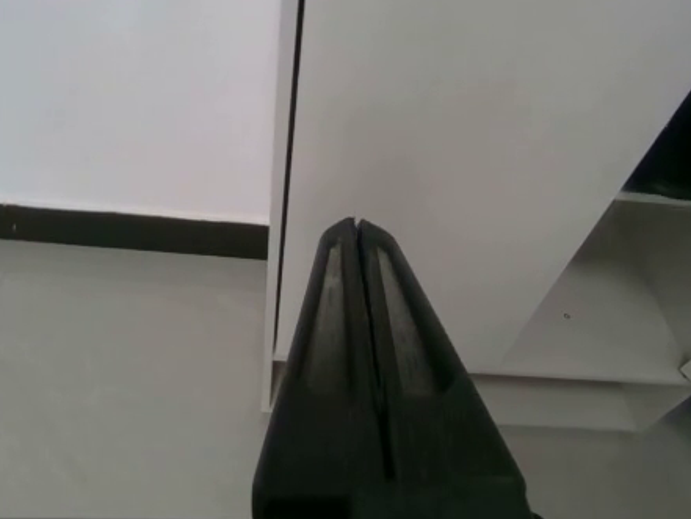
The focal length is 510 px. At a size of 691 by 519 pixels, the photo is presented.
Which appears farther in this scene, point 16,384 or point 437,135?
point 16,384

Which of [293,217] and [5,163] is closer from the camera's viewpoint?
[293,217]

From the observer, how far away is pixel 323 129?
0.926ft

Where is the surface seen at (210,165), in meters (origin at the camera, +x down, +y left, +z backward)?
(-0.105, 0.151, -0.558)

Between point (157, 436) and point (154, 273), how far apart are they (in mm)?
202

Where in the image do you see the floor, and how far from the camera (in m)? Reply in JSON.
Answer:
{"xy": [2, 394], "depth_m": 0.497}

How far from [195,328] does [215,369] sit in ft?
0.186

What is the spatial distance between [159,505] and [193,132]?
371mm

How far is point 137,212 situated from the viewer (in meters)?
0.596

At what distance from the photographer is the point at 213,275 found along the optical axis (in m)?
0.622

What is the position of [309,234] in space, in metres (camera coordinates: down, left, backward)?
(-0.017, 0.025, -0.339)

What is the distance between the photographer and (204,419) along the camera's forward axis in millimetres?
517

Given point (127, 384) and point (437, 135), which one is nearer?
point (437, 135)

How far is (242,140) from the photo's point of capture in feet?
1.767

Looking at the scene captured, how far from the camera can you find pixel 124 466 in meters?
0.476

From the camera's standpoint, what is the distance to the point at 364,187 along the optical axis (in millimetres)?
314

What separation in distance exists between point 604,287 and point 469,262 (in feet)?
0.889

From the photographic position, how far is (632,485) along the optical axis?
56.3 centimetres
